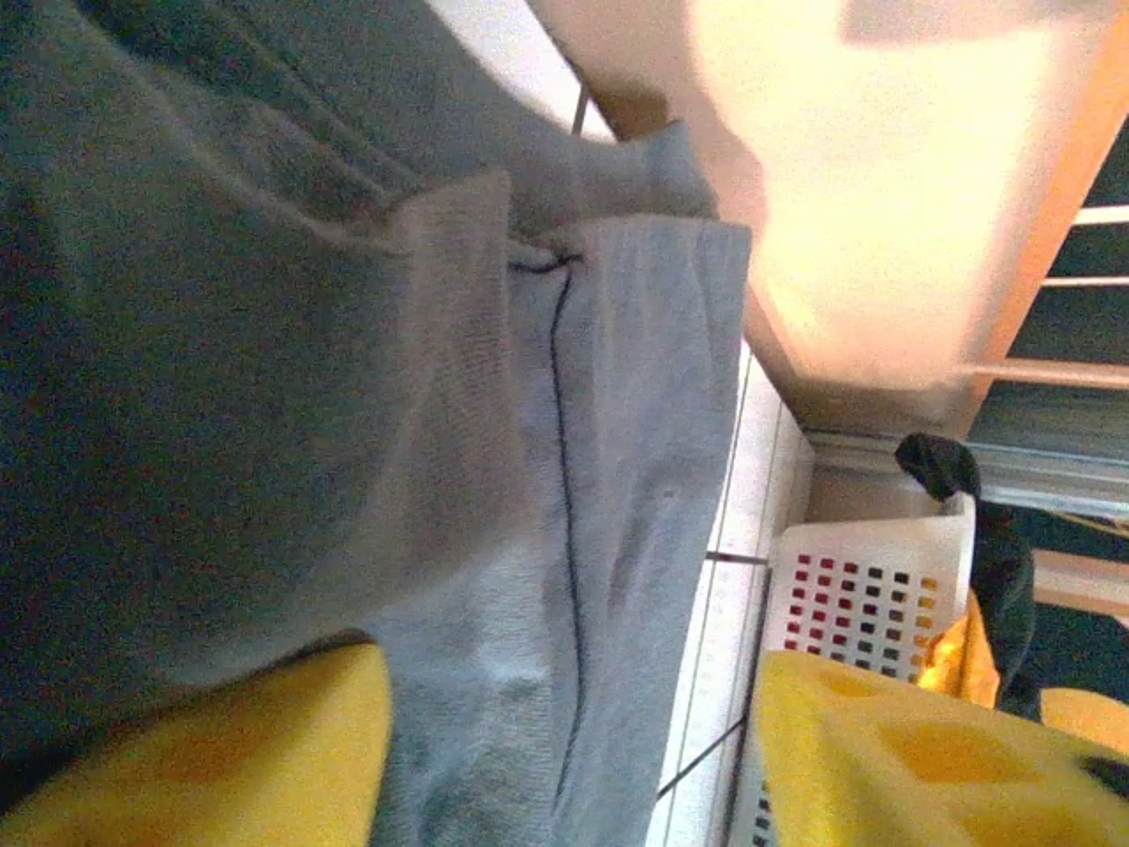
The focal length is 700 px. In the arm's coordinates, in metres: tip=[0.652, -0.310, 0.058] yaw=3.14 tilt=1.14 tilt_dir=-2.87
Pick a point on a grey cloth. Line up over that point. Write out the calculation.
Grey cloth: at (267, 353)
Going straight down, the gripper lands at: (355, 623)
Offset right in the picture ~ -0.021 m
Offset up in the picture ~ 0.045 m
Picture right, in the arm's axes = (cos(yaw), sin(yaw)) = (cos(3.14), sin(3.14)) = (-1.000, 0.002)
Picture up, in the arm's axes = (-sin(yaw), cos(yaw)) = (-0.002, -1.000)
Move = offset right * picture right + offset up * picture up = -0.021 * (-1.000, 0.002) + 0.045 * (-0.002, -1.000) = (0.021, -0.045) m
Goal = tip + move = (0.652, -0.310) + (0.021, -0.045) = (0.673, -0.355) m
Distance to move = sqrt(0.021**2 + (-0.045)**2) = 0.050 m
Lined up before moving (within 0.02 m)? 0.050 >= 0.02, so no
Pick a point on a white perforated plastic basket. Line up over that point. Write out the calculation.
White perforated plastic basket: at (865, 602)
Going straight down, the gripper lands at: (355, 623)
Offset right in the picture ~ 0.325 m
Offset up in the picture ~ -0.126 m (as if seen from straight overhead; perspective puts the point's pixel above the landing spot)
Picture right, in the arm's axes = (cos(yaw), sin(yaw)) = (cos(3.14), sin(3.14)) = (-1.000, 0.002)
Picture up, in the arm's axes = (-sin(yaw), cos(yaw)) = (-0.002, -1.000)
Move = offset right * picture right + offset up * picture up = 0.325 * (-1.000, 0.002) + (-0.126) * (-0.002, -1.000) = (-0.325, 0.127) m
Goal = tip + move = (0.652, -0.310) + (-0.325, 0.127) = (0.327, -0.183) m
Distance to move = sqrt((-0.325)**2 + 0.127**2) = 0.349 m
Lined up before moving (within 0.02 m)? 0.349 >= 0.02, so no
